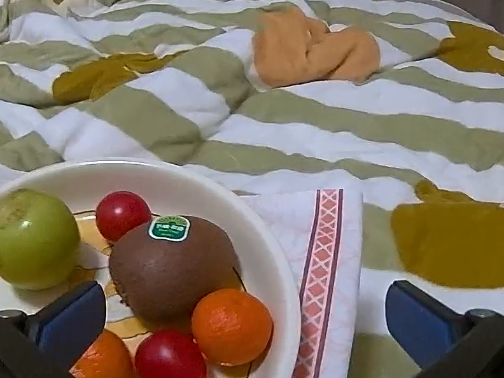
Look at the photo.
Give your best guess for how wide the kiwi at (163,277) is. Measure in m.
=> I'd estimate 0.059 m.
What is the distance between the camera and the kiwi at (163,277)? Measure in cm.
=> 21.1 cm from the camera.
